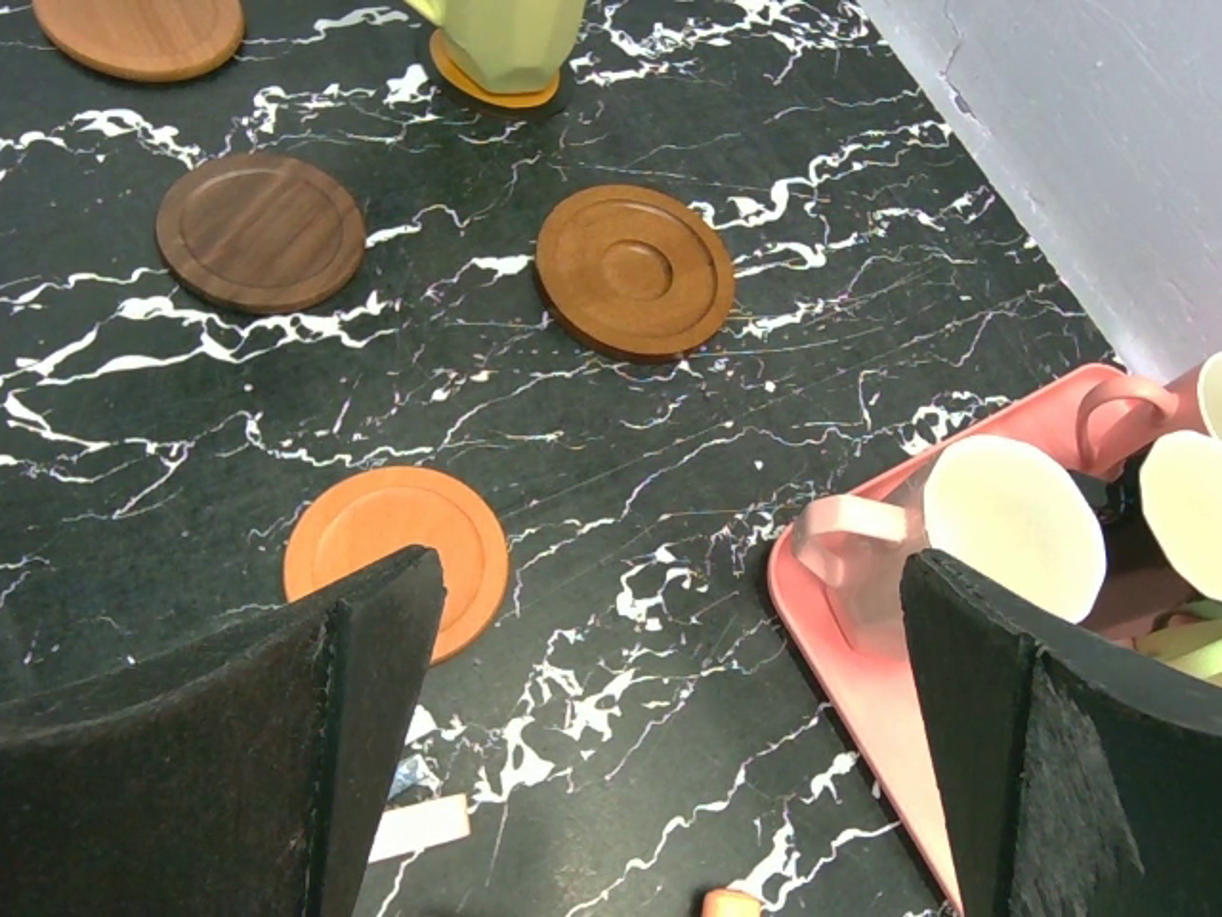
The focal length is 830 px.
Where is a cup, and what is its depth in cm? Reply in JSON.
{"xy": [991, 507], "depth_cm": 32.8}
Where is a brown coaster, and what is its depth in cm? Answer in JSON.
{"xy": [260, 224], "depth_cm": 39.2}
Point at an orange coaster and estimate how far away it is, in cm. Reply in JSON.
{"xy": [396, 507], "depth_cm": 35.9}
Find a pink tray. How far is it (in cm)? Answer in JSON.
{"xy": [867, 682], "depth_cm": 40.2}
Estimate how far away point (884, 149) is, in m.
0.57
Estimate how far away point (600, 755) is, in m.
0.35
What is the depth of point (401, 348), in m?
0.40
